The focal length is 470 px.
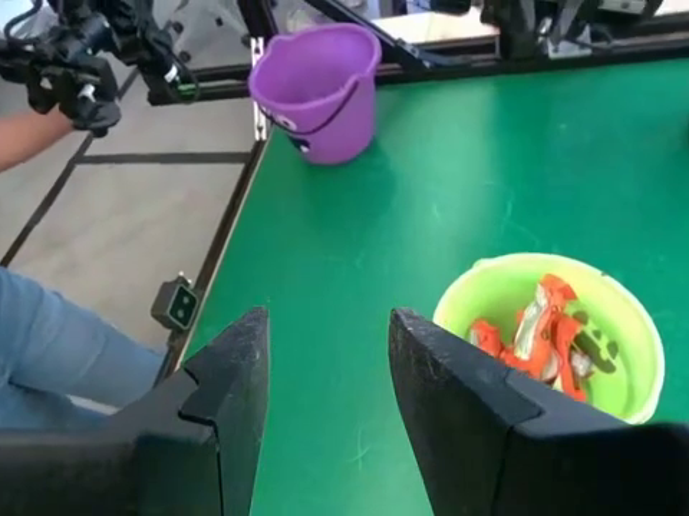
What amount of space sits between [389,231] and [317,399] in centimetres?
21.7

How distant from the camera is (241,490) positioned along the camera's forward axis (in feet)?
0.25

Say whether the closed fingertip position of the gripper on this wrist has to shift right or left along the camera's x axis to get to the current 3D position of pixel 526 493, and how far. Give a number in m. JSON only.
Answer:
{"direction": "right", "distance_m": 0.023}

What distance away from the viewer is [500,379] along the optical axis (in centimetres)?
7.4

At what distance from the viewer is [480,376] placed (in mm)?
75

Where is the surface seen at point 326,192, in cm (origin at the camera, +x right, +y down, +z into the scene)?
(-2.6, -8.8, 63.3)

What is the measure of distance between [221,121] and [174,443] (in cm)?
239.6

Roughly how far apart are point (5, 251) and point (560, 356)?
245.8 centimetres

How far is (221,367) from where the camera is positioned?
7.3cm

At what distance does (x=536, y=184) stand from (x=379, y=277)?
0.697 feet

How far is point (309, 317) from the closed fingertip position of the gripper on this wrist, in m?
0.42

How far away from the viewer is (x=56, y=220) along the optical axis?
2.12 metres

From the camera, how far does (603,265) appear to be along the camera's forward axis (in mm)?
492

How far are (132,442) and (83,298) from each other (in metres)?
2.04

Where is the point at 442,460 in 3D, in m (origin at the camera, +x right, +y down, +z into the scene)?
(0.016, 0.034, 0.081)

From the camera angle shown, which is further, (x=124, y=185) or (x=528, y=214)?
(x=124, y=185)

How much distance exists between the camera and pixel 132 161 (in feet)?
7.36

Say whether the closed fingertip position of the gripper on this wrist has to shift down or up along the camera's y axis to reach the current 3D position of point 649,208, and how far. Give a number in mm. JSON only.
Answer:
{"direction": "up", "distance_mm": 70}

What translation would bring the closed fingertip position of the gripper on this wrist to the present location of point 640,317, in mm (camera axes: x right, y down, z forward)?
(203, 23, 231)

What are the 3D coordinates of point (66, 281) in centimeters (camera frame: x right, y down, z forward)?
(-117.7, 10.1, 186.0)

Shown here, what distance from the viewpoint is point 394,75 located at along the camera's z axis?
719 mm

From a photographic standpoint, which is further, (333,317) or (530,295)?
(333,317)

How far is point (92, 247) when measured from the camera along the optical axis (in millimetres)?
1950

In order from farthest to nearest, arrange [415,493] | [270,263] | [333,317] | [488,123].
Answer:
1. [488,123]
2. [270,263]
3. [333,317]
4. [415,493]

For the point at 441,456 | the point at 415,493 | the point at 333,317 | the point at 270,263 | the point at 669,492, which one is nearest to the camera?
the point at 669,492

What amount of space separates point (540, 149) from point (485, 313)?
0.27 m

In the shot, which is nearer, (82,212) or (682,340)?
(682,340)
